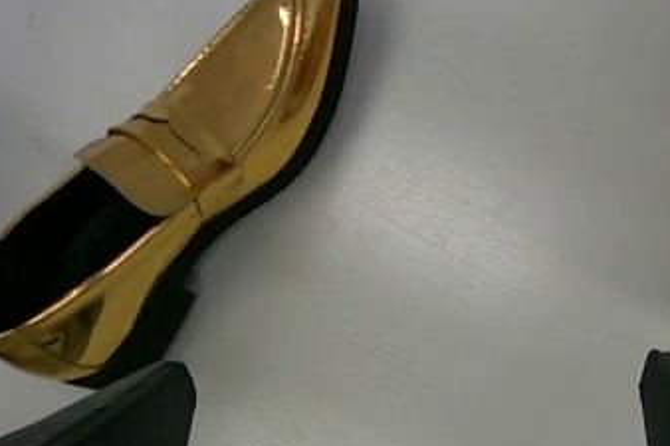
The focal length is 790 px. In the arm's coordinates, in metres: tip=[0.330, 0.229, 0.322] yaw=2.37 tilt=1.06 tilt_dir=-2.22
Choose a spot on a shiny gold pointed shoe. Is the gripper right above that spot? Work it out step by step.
Shiny gold pointed shoe: pixel (117, 234)
Where the gripper would land: (551, 394)
Error right in the image ≈ -0.212 m
Error up in the image ≈ 0.082 m
Image right, in the arm's axes = (cos(yaw), sin(yaw)) = (cos(2.37), sin(2.37)) = (-0.717, 0.697)
Image up, in the arm's axes = (-sin(yaw), cos(yaw)) = (-0.697, -0.717)
Move = error right × image right + error up × image up = -0.212 × (-0.717, 0.697) + 0.082 × (-0.697, -0.717) = (0.095, -0.207) m
New position = tip + move = (0.330, 0.229) + (0.095, -0.207) = (0.425, 0.022) m
Length of the move = √(0.095² + (-0.207)²) = 0.228 m
Lined up (within 0.02 m)? 0.228 ≥ 0.02, so no
